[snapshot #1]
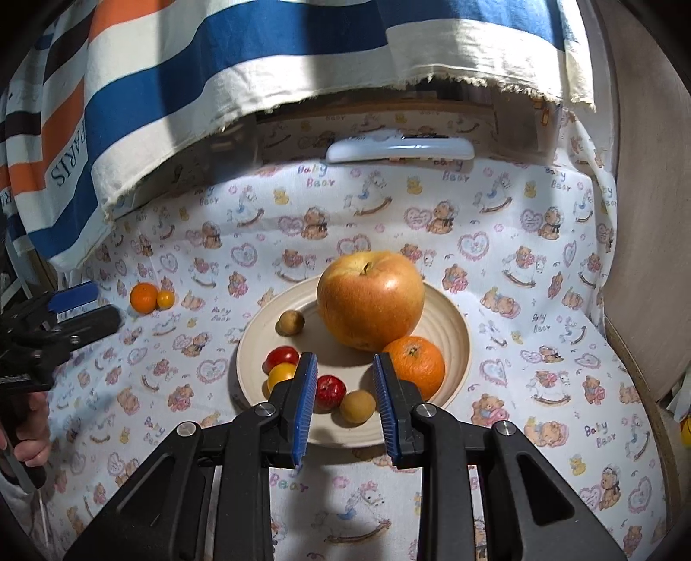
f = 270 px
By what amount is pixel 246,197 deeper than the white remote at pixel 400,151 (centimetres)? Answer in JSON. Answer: {"estimate_cm": 4.6}
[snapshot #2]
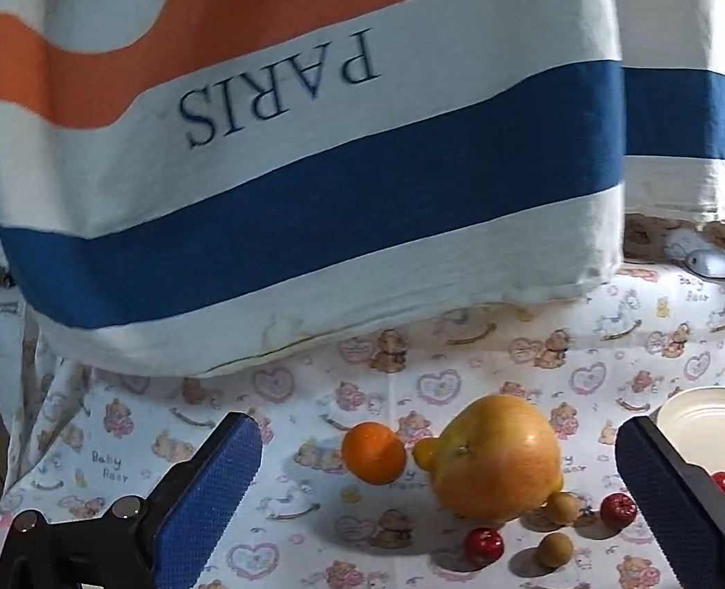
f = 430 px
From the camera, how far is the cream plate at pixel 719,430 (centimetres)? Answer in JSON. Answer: {"estimate_cm": 27.9}
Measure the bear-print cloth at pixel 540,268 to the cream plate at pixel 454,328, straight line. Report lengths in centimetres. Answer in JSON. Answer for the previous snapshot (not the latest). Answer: {"estimate_cm": 13.5}
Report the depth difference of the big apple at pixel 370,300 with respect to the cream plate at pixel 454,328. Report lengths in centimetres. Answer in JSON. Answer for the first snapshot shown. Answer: {"estimate_cm": -4.0}
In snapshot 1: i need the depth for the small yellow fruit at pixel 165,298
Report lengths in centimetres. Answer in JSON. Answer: {"estimate_cm": 31.8}
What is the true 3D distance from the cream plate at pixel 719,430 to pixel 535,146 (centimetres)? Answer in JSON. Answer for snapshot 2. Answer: {"estimate_cm": 33.5}
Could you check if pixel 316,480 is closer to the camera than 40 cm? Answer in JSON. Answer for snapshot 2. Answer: {"estimate": true}
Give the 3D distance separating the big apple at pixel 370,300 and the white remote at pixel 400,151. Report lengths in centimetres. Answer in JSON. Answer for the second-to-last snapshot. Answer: {"estimate_cm": 13.9}
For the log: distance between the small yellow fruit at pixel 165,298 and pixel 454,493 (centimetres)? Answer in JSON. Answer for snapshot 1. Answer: {"estimate_cm": 39.7}
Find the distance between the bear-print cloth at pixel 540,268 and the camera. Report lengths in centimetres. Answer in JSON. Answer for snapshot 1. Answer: {"estimate_cm": 23.6}
